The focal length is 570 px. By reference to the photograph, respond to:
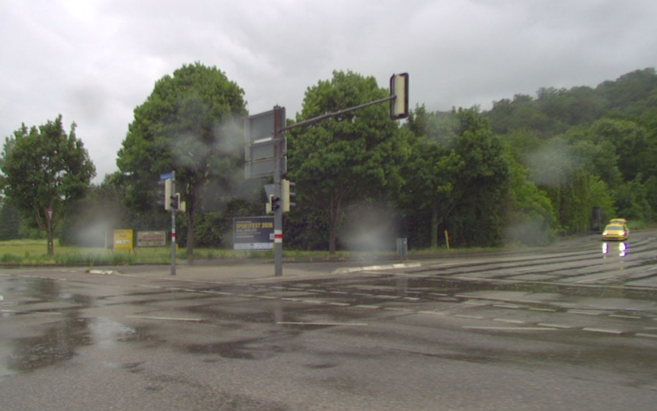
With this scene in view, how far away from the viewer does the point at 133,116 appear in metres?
35.6

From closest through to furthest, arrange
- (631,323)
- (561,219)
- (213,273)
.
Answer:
(631,323) < (213,273) < (561,219)

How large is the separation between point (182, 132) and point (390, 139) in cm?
1268

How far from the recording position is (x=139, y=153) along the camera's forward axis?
3214 centimetres

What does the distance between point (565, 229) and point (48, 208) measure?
50608 millimetres

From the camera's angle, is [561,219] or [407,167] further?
[561,219]

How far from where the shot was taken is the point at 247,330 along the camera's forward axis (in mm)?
38120

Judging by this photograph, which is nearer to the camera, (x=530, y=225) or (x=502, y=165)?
(x=502, y=165)

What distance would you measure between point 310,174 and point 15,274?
1731 cm

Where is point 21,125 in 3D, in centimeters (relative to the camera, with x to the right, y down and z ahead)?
(-2069, -529, 3646)

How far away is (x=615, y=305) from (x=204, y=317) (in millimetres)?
8701

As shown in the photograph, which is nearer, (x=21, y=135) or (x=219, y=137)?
(x=219, y=137)

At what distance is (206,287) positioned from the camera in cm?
1674

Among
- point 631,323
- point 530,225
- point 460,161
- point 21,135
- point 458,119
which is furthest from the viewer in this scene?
point 530,225

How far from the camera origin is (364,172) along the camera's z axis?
34869mm

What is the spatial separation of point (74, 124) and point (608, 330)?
35060 mm

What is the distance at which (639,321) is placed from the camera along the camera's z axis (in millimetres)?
12397

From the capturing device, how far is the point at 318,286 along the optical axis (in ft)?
56.0

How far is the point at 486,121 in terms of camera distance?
44.1m

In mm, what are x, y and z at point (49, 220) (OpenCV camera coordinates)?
(-15592, 769, 30366)

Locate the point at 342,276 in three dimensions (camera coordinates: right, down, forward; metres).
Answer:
(0.45, 2.52, 21.00)

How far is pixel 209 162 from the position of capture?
107 feet

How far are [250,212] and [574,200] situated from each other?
109ft
